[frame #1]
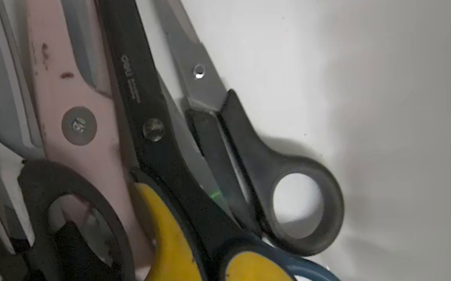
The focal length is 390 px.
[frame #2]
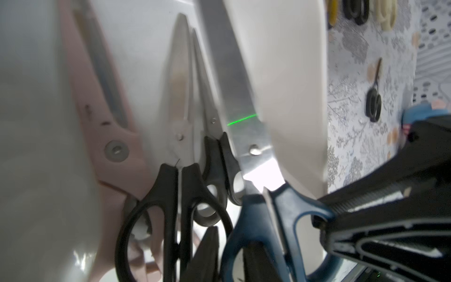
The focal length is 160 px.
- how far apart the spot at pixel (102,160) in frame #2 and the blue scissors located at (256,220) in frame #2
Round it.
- I get 3 in.
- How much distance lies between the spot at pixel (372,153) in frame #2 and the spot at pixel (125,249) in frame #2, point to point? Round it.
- It's about 18 in.
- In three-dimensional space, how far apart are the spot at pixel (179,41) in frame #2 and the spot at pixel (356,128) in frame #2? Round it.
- approx 13 in
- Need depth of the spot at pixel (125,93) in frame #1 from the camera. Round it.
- Looks like 5 in.
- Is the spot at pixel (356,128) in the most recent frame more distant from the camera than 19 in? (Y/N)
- N
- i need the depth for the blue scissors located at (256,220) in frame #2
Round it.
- That's 3 in.
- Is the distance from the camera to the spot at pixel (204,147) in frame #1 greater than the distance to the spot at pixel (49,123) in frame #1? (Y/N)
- Y
